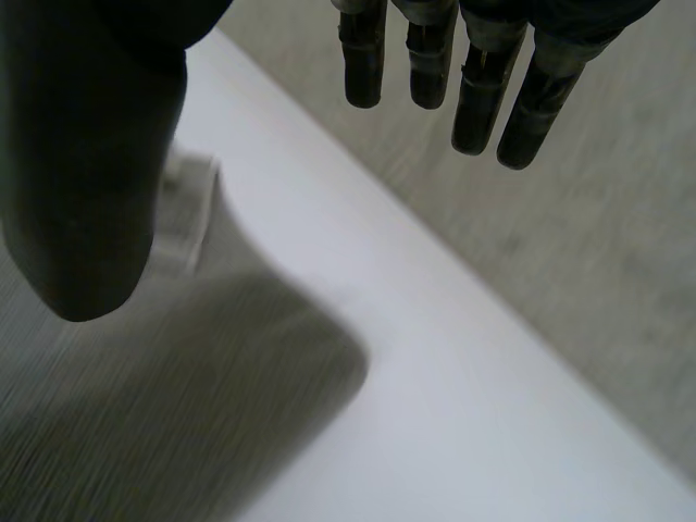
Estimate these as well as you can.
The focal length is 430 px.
(1) depth of the point at (265, 271)
(in cm) Format: JSON
Solution: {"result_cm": 37.9}
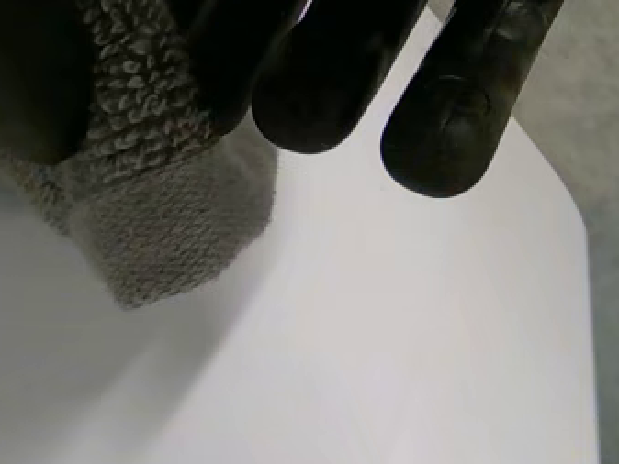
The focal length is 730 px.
(2) depth of the point at (562, 43)
(in cm) Format: JSON
Solution: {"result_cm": 58.8}
